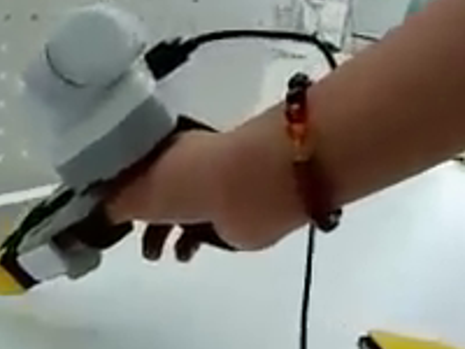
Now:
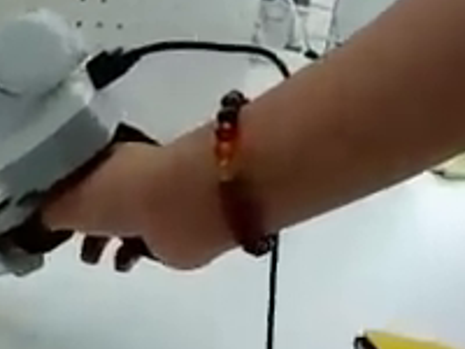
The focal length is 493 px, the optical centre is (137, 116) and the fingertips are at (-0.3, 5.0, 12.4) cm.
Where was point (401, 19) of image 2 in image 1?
[444, 5]
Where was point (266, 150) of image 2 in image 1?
[330, 131]
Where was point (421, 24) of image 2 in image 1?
[463, 9]
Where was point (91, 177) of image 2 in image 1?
[156, 166]
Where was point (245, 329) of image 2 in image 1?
[284, 315]
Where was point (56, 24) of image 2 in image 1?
[118, 15]
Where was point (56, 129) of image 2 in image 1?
[121, 119]
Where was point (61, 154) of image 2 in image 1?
[124, 144]
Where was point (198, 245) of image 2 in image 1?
[268, 225]
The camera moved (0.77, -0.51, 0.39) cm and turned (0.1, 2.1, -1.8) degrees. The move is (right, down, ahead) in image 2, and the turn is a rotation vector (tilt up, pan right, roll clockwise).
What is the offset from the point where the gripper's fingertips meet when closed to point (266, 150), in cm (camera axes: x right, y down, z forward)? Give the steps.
In image 1: (330, 131)
Lens distortion: too large to triangulate
Depth ≈ 18.9 cm
Right of the camera ≈ 5.1 cm
Down from the camera ≈ 1.3 cm
From the fingertips = (right, down, depth) − fingertips = (5.1, 1.3, 18.9) − (-0.3, 5.0, 12.4) = (5.4, -3.7, 6.5) cm
Between the fingers? no
